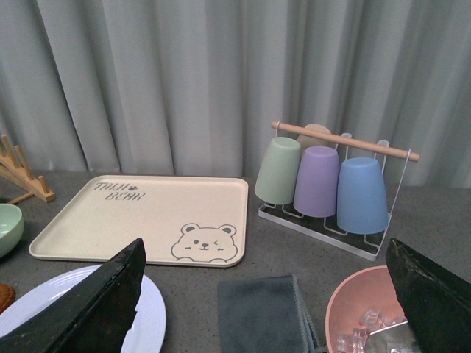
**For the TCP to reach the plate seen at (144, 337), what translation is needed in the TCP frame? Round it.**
12 centimetres to the left, 28 centimetres down and 14 centimetres forward in the gripper frame.

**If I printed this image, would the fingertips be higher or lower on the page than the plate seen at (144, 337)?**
The fingertips are higher in the image.

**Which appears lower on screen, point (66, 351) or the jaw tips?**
Point (66, 351) is lower in the photo.

